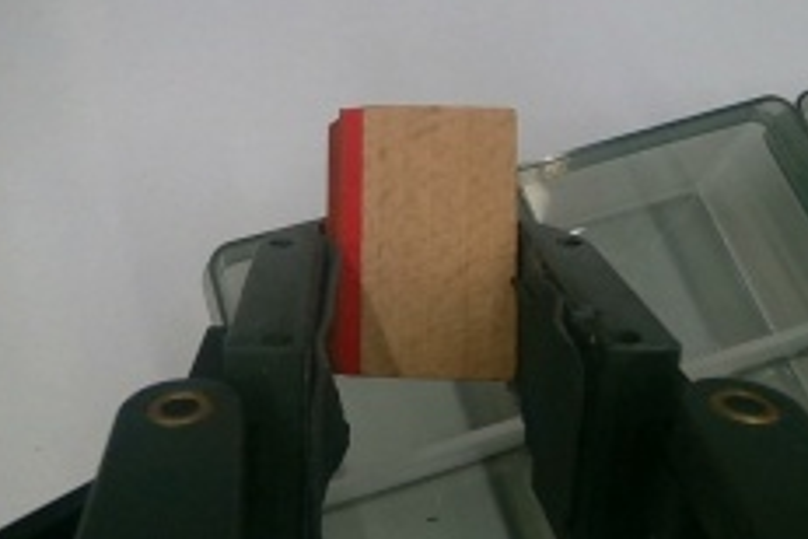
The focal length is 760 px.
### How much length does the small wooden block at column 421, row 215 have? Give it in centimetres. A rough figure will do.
about 3 cm

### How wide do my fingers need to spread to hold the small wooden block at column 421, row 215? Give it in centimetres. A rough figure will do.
about 2 cm

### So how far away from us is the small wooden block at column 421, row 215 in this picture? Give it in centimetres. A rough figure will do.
about 8 cm

